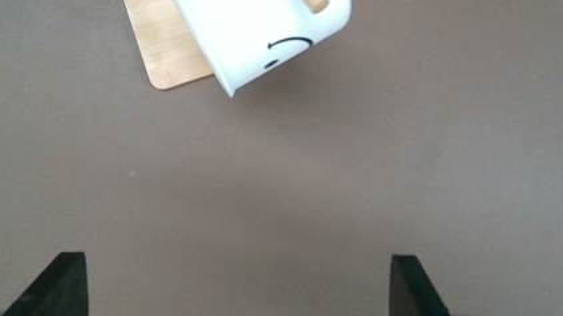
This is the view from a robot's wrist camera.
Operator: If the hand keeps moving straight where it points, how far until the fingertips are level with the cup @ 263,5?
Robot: Around 115 mm
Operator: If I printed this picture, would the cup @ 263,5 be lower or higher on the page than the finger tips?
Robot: Higher
